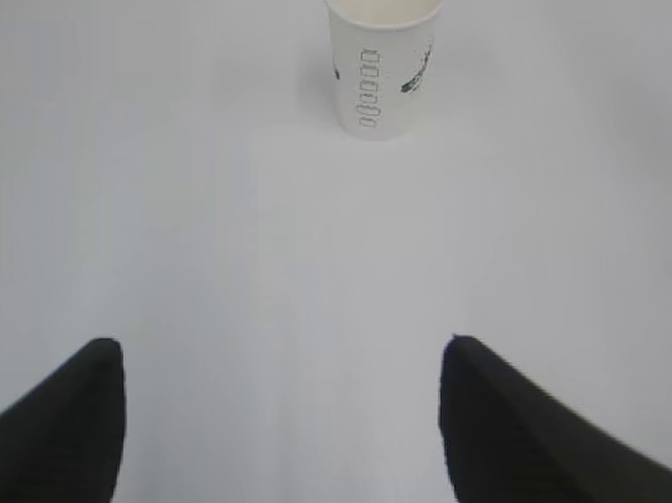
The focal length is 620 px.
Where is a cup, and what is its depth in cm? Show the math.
Location: (384, 42)
Endpoints: (330, 44), (433, 44)
Size in pixels = 433 − 330 = 103 px
Physical size ≈ 6.9 cm
Depth = focal length × physical size / size in pixels = 620 × 6.9 / 103 = 41.5 cm
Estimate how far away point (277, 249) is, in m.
0.43
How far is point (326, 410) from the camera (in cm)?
35.7
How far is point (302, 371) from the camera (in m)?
0.37
